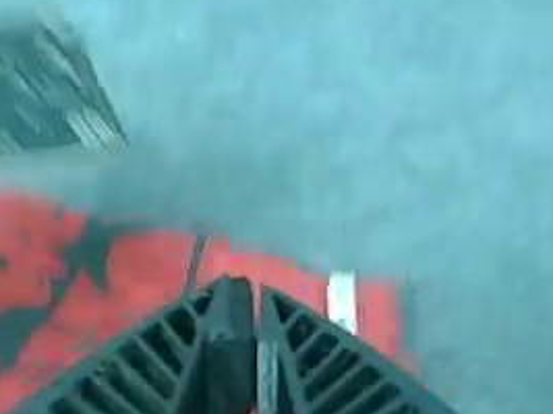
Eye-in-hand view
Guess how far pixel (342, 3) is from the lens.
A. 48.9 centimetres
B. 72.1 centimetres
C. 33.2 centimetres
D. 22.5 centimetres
A.
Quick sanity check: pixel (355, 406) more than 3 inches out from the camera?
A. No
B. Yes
B.
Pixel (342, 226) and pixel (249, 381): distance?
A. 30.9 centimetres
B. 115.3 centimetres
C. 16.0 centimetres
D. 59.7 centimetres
A.
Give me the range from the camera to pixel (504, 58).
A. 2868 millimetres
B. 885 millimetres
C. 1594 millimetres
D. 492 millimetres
D.
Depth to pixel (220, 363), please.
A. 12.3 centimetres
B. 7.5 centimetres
A.
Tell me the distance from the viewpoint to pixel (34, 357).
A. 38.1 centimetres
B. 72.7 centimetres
A.
